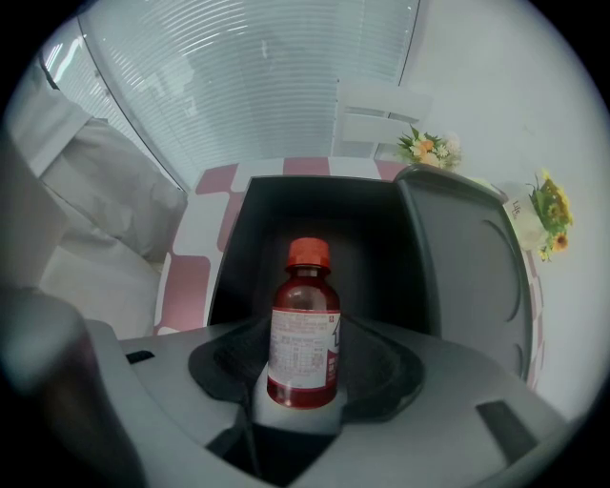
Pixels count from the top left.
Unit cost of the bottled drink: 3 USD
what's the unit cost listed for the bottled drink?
The listed unit cost is 3 USD.
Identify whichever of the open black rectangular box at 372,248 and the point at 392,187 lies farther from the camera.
The open black rectangular box at 372,248.
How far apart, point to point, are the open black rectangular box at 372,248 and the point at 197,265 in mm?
182 millimeters.
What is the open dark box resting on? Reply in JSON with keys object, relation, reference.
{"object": "open dark box", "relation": "on", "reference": "red and white checkered tablecloth"}
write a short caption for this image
Wrist camera view of a gripper at a red-capped bottle, with an open dark box on a checkered tablecloth behind it.
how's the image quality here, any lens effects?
It's a bit soft, with strong fisheye distortion and dark corners.
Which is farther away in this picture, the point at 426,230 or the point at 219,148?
The point at 219,148.
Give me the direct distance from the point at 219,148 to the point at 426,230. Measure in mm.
692 millimeters.
